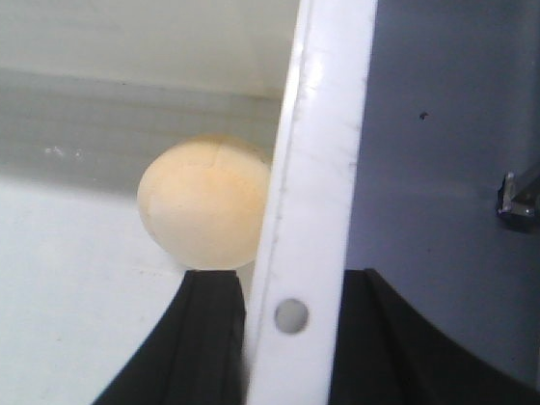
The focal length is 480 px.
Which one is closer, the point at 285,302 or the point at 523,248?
the point at 285,302

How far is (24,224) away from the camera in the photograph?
335 mm

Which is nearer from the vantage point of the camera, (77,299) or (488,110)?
(77,299)

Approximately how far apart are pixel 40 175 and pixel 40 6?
5.15 inches

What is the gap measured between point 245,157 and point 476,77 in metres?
1.136

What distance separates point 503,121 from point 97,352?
1.123 m

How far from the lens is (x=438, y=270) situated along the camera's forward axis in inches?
42.34

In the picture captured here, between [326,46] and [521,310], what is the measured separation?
43.19 inches

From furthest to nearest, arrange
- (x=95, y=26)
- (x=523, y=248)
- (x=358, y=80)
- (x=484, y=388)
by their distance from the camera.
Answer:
(x=523, y=248) → (x=95, y=26) → (x=358, y=80) → (x=484, y=388)

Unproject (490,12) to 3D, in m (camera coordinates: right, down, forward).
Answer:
(0.590, -0.511, 1.253)

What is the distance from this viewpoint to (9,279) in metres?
0.326

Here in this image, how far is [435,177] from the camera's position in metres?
1.127

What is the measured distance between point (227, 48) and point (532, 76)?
117.6 centimetres

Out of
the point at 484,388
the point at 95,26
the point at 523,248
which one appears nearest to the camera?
the point at 484,388

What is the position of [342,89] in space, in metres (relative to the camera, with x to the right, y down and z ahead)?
(0.016, -0.026, 0.106)

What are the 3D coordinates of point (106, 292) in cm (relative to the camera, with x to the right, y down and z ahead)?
(-10.5, 5.8, 31.4)

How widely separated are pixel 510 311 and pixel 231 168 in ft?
3.264

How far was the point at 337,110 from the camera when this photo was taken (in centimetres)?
10.5

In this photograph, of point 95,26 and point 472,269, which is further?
point 472,269

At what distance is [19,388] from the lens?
12.13 inches

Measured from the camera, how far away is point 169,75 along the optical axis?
0.318 meters

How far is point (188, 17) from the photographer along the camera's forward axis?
0.235m

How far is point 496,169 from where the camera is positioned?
3.676 feet
